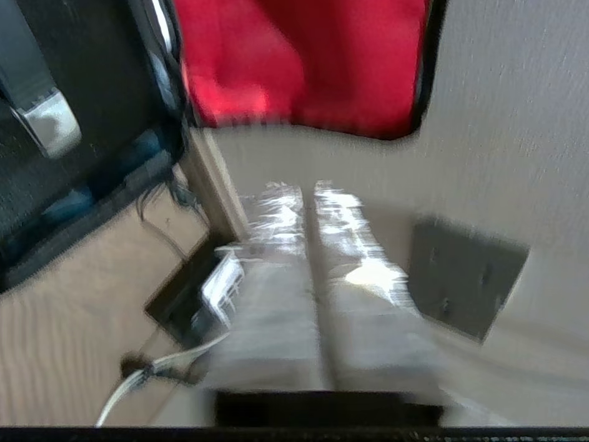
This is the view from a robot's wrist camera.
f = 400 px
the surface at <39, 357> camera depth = 455 millimeters
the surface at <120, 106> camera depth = 273 millimeters
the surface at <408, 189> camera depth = 353 millimeters
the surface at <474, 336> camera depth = 460 millimeters
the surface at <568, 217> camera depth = 294 millimeters
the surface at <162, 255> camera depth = 577 millimeters
